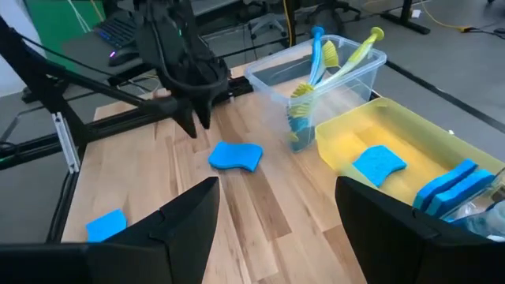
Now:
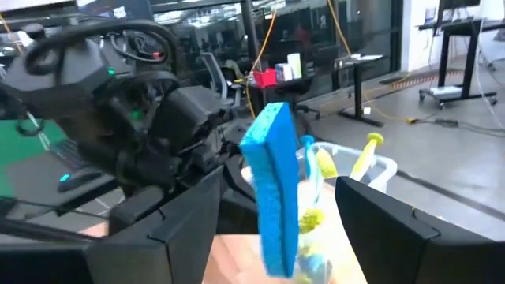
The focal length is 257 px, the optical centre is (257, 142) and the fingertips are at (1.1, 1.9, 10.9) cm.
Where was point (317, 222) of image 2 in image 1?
[305, 92]
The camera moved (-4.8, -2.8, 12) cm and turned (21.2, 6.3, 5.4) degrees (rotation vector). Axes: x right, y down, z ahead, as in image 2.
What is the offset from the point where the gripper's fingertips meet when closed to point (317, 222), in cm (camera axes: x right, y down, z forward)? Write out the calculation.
In image 1: (305, 92)
Lens distortion: small
Corrected for the turn = (305, 92) rotated by (-21.2, -6.3, -5.4) degrees = (275, 185)
Disparity in x = 275 − 317 = -42 px
Pixels from centre = 275 − 257 = 18 px
Depth = (focal length × move right − pixels from centre × move ahead) ÷ disparity = (257 × (-4.8) − 18 × 12) ÷ (-42) = (-1233.6 − 216) ÷ (-42) = -1449.6 ÷ (-42) = 34.5 cm
Right of the camera = (x − centre x) × depth ÷ focal length = (317 − 257) × 34.5 ÷ 257 = 8.1 cm
Down from the camera = (y − centre y) × depth ÷ focal length = (222 − 142) × 34.5 ÷ 257 = 10.7 cm
Offset = (right, down, depth) − fingertips = (8.1, 10.7, 34.5) − (1.1, 1.9, 10.9) = (7.0, 8.8, 23.6) cm
If I closed now, would that point be between the fingertips? no
